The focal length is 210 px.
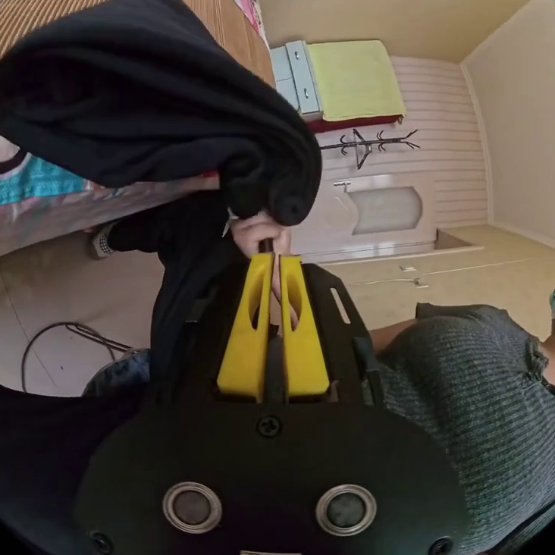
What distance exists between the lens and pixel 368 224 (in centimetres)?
205.9

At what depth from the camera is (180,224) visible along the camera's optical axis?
0.375m

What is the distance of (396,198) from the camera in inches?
74.68

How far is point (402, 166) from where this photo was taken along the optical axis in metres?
1.756

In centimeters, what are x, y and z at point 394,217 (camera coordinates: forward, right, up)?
(197.9, 123.0, 60.3)

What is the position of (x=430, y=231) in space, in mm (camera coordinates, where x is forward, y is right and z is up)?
(1952, 1679, 471)

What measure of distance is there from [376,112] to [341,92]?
1.179ft

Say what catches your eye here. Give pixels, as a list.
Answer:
- black long pants (139, 93)

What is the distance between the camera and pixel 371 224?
6.734 ft

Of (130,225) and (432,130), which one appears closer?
(130,225)

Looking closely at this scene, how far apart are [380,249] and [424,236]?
1.742 ft

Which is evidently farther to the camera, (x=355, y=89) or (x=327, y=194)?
(x=327, y=194)

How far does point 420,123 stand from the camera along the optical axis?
5.029 ft

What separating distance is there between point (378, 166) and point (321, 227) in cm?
87.6

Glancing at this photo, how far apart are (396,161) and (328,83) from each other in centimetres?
100.8

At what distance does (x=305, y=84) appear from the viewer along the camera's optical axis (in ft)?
4.242

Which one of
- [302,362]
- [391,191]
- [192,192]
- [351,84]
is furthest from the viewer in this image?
[391,191]

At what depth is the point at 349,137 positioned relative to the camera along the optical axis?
1.705 meters
